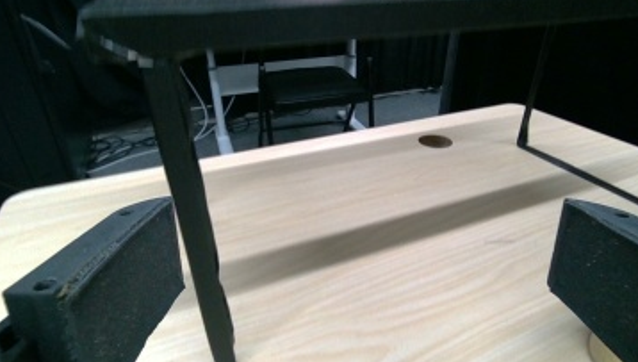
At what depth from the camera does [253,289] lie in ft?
1.044

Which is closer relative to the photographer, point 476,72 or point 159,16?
point 159,16

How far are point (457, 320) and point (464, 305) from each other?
17 mm

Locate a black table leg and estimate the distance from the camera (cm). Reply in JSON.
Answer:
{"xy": [191, 220], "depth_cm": 18.8}

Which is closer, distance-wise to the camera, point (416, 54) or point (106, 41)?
point (106, 41)

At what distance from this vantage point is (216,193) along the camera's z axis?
453mm

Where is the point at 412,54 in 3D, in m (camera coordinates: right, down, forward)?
(0.634, -0.852, 2.618)

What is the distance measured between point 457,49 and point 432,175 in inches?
44.48

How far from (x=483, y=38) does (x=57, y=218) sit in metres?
1.467

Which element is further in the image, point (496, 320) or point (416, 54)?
point (416, 54)

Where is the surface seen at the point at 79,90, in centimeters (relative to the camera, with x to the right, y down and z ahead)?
(-118.2, -44.7, 194.6)

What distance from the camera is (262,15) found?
158 millimetres

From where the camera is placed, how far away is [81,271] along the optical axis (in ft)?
0.203

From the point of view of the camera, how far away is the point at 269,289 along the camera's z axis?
318mm

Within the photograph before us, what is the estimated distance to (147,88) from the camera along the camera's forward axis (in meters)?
0.155

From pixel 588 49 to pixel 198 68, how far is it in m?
1.778

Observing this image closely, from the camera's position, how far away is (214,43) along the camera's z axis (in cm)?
15.5

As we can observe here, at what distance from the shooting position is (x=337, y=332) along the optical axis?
27.8cm
